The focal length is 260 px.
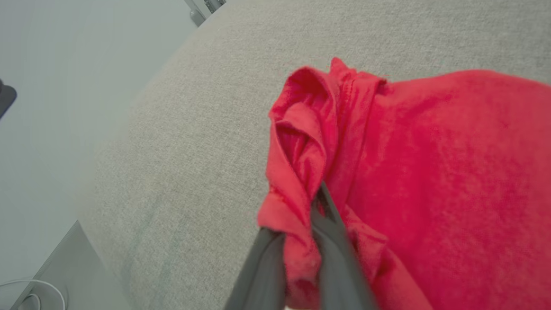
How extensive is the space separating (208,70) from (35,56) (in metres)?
0.71

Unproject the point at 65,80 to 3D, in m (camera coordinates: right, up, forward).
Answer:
(-0.616, 0.220, 0.792)

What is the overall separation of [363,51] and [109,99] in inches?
35.83

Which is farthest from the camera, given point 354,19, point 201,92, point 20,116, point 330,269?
point 20,116

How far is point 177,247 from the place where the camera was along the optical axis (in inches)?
8.22

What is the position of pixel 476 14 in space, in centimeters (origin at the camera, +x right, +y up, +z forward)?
(14.8, 10.4, 18.1)

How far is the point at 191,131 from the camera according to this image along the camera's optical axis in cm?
27.7

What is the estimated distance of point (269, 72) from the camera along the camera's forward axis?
26.1 centimetres

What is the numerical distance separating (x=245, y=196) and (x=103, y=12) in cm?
93.5

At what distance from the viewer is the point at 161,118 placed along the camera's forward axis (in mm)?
327

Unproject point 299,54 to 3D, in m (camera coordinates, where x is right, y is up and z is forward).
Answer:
(0.024, 0.098, 0.256)

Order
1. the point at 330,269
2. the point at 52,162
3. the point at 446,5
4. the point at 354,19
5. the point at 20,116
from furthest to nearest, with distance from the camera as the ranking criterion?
the point at 52,162 → the point at 20,116 → the point at 354,19 → the point at 446,5 → the point at 330,269

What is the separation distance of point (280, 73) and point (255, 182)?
0.378ft

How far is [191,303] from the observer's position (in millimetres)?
178

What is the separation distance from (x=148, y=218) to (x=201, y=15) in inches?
39.59

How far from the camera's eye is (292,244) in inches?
2.88

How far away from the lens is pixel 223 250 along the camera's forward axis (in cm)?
18.3

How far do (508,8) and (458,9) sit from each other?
3.3 centimetres

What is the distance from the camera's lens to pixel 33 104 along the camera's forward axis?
75.9cm

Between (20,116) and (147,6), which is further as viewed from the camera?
(147,6)

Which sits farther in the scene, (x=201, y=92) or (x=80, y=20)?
(x=80, y=20)

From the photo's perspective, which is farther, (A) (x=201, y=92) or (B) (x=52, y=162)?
(B) (x=52, y=162)

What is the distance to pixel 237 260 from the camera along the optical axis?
17.2 centimetres
